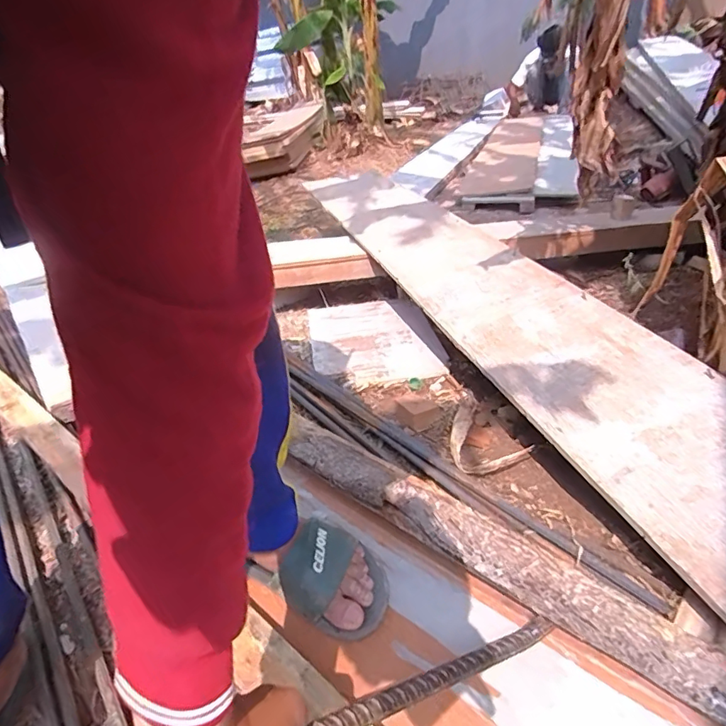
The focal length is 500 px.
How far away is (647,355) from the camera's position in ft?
2.634

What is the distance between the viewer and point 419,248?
1.288m

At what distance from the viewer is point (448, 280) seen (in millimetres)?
1139

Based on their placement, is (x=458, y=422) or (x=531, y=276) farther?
(x=531, y=276)

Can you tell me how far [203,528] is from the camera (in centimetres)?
25.0

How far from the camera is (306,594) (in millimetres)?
580

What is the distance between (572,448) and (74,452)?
2.589 feet

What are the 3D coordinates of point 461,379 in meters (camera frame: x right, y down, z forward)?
(0.215, 0.033, 1.070)

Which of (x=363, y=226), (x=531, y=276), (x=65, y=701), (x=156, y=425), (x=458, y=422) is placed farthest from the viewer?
(x=363, y=226)

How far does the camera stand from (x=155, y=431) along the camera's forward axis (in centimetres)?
23.8

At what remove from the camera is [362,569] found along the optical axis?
24.06 inches

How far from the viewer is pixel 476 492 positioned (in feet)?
2.387

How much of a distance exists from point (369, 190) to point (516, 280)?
872mm

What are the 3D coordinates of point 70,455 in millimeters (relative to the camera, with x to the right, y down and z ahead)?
(-489, 153, 849)

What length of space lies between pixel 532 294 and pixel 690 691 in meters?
0.718

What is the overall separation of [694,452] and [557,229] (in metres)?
0.967

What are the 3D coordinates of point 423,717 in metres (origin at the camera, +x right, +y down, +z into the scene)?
(0.059, 0.344, 0.498)

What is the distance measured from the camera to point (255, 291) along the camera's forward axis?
0.254 metres

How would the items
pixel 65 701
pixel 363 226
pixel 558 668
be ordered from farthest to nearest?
pixel 363 226 → pixel 65 701 → pixel 558 668

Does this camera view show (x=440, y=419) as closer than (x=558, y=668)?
No

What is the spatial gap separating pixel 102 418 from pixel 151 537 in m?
0.064

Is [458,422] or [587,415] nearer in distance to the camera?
[587,415]

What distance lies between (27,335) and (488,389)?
4.217 ft
